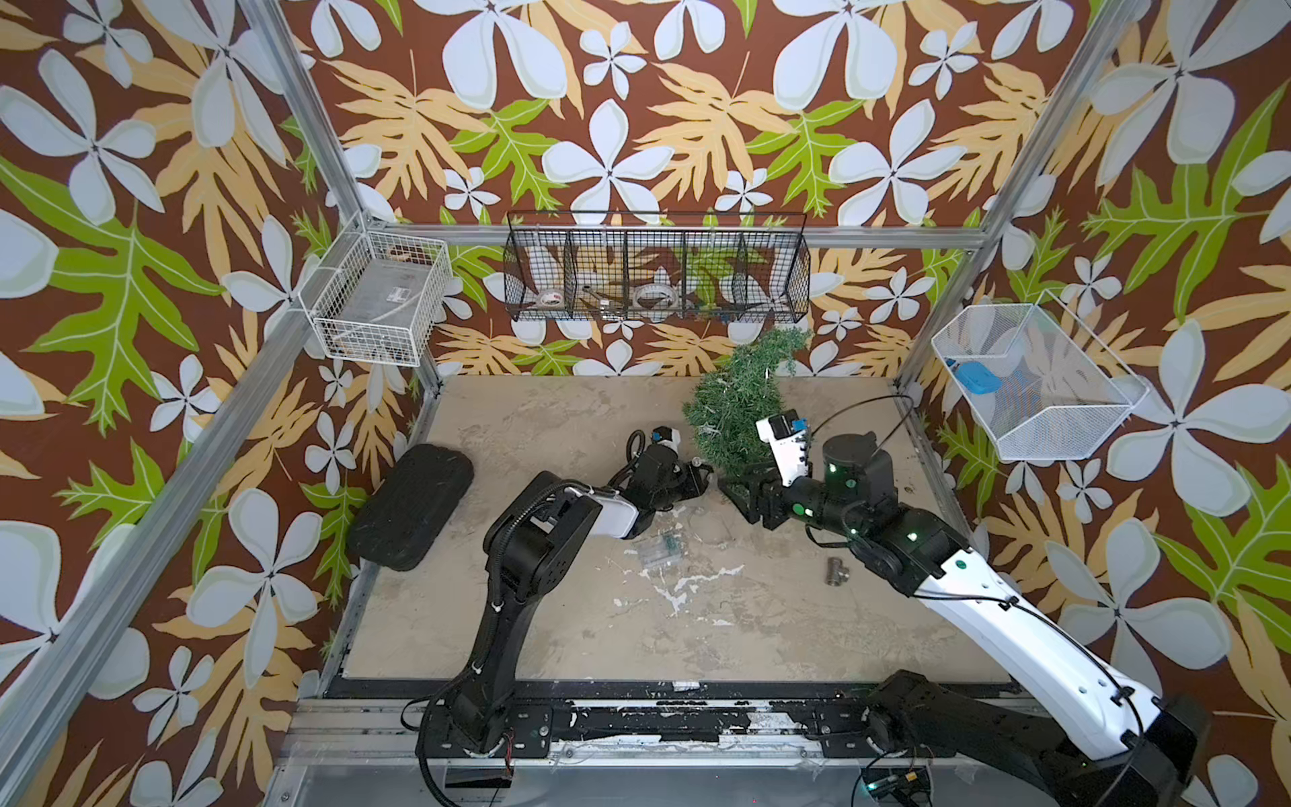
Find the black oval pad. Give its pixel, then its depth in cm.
(401, 518), 91.8 cm
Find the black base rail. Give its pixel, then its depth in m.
(458, 721), 0.654 m
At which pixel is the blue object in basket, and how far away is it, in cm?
(979, 380), 86.7 cm
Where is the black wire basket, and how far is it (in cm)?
(570, 263), 98.1 cm
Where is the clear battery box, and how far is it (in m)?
(668, 549), 0.943 m
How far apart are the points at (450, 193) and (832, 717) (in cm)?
110.4
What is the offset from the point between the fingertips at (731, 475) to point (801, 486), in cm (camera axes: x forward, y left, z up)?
-10.0, -7.0, -0.4
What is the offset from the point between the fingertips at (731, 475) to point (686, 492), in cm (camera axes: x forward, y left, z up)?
20.1, 4.8, -5.0
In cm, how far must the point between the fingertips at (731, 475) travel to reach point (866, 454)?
22.3
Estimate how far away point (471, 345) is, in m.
1.187
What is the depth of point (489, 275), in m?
1.039
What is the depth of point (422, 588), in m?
0.919
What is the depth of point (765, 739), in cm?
76.2
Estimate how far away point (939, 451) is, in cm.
113.6
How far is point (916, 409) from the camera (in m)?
1.237
